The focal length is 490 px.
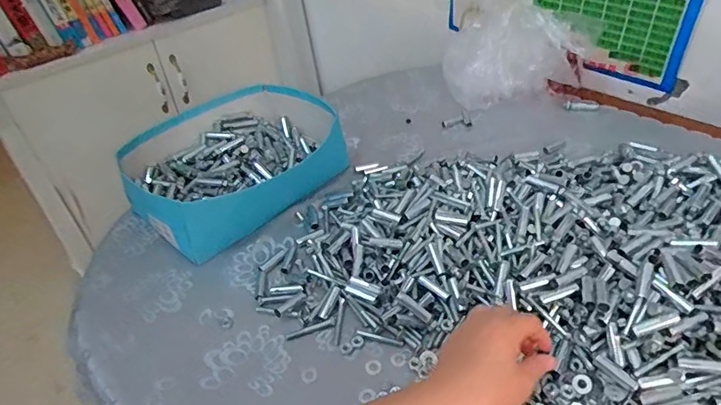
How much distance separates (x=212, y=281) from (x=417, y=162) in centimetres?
34.3

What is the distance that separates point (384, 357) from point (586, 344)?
0.648ft

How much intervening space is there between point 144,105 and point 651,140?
111.4 centimetres

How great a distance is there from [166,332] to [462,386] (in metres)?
0.339

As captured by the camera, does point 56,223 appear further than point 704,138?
Yes

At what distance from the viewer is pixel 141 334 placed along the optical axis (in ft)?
1.777

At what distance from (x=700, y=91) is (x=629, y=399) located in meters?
0.580

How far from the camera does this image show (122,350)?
529 millimetres

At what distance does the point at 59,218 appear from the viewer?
1202 millimetres

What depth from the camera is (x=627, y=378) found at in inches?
17.32

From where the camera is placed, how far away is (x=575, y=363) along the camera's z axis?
46.6 centimetres

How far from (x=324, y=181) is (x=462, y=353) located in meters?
0.390

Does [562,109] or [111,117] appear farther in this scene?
[111,117]

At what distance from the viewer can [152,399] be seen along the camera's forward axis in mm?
479

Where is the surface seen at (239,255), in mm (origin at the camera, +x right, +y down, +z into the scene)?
(-154, 68, 622)

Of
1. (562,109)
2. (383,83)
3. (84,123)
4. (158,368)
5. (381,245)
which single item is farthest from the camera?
(84,123)

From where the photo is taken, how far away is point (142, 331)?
544 millimetres

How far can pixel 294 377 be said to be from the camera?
488 millimetres

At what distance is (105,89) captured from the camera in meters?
1.134

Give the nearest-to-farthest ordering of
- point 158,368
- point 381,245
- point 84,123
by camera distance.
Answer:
1. point 158,368
2. point 381,245
3. point 84,123

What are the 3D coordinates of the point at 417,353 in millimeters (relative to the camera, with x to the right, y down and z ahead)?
(58, 153, 493)

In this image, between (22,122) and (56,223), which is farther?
(56,223)

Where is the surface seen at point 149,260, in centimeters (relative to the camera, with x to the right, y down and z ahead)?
(-27.3, 7.5, 63.3)
